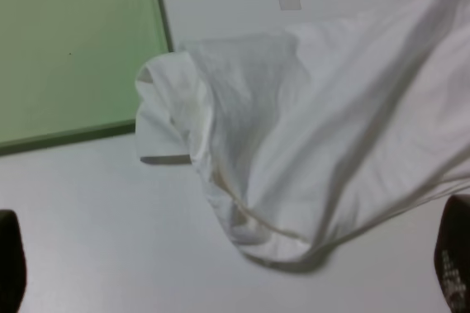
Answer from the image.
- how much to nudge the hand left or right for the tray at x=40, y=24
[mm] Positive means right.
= -121
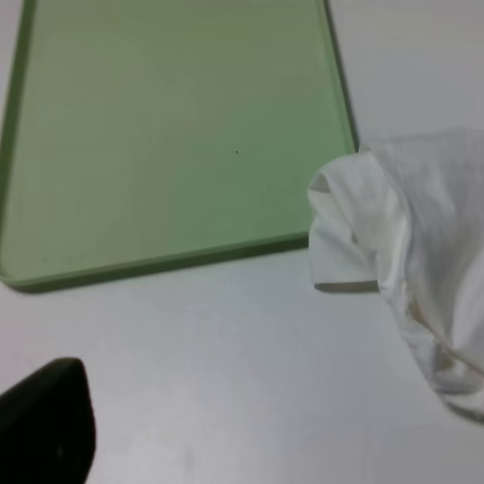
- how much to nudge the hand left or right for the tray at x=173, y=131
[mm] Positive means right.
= -86
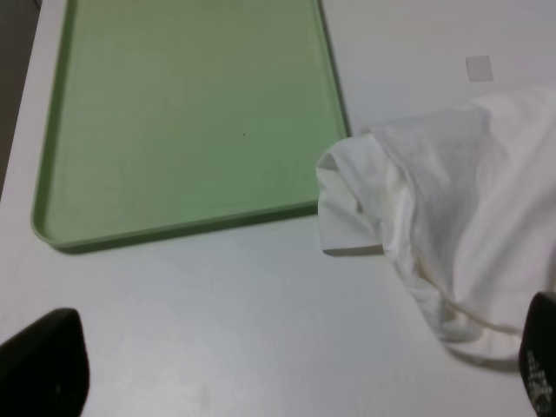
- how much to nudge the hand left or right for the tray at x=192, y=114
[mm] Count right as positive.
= -71
